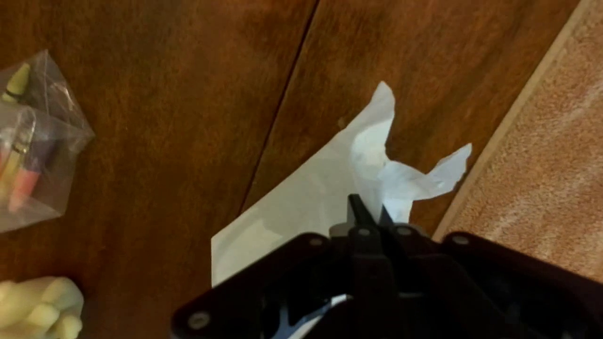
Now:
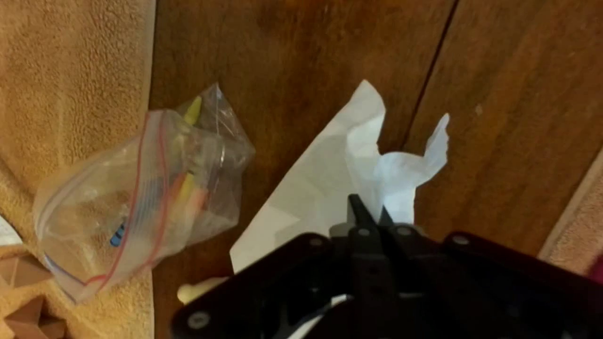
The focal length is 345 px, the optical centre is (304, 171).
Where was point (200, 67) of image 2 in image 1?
[31, 30]
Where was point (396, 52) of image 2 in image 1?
[256, 46]
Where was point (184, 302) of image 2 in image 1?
[2, 300]
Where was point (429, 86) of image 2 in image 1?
[293, 88]
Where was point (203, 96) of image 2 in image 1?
[32, 63]
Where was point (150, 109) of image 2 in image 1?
out of view
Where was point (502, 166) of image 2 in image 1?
hidden
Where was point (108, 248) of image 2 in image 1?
out of view
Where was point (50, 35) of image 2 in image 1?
out of view
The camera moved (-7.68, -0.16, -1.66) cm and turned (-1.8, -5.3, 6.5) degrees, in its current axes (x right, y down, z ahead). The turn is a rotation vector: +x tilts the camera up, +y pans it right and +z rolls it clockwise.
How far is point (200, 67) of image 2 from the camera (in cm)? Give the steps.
Match in image 1: (31, 30)
Lens distortion: small
Corrected for the turn = (31, 30) rotated by (1.8, 5.3, -6.5) degrees = (63, 56)
Disparity in x = 63 - 200 = -137 px
Pixels from centre = 63 - 304 = -241 px
Depth = (focal length * move right - pixels from centre * move ahead) / disparity = (345 * (-7.68) - (-241) * (-1.66)) / (-137) = (-2649.6 - 400.06) / (-137) = -3049.66 / (-137) = 22.3 cm
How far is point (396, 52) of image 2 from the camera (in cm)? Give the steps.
Match in image 1: (256, 46)
Lens distortion: small
Corrected for the turn = (256, 46) rotated by (1.8, 5.3, -6.5) degrees = (273, 39)
Disparity in x = 273 - 396 = -123 px
Pixels from centre = 273 - 304 = -31 px
Depth = (focal length * move right - pixels from centre * move ahead) / disparity = (345 * (-7.68) - (-31) * (-1.66)) / (-123) = (-2649.6 - 51.46) / (-123) = -2701.06 / (-123) = 22.0 cm
